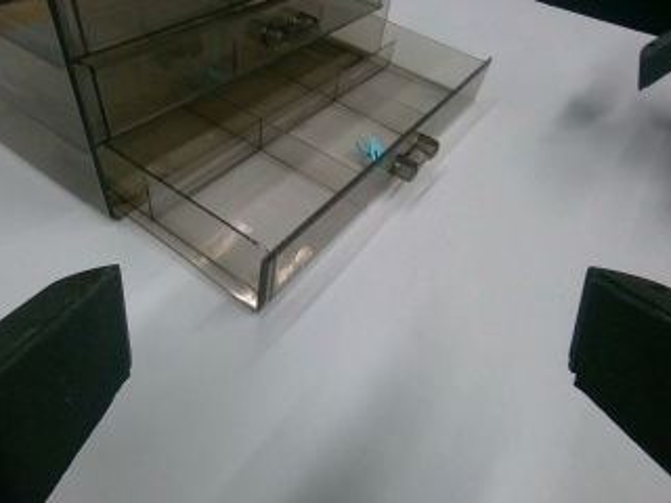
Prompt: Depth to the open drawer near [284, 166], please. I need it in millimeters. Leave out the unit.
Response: 235

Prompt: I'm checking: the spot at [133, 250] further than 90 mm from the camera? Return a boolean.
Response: True

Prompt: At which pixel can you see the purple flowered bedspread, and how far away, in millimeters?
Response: Not found

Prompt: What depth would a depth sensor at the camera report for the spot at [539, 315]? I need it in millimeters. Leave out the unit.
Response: 197

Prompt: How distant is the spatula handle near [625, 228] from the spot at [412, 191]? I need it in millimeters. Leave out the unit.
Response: Can't see any spatula handle

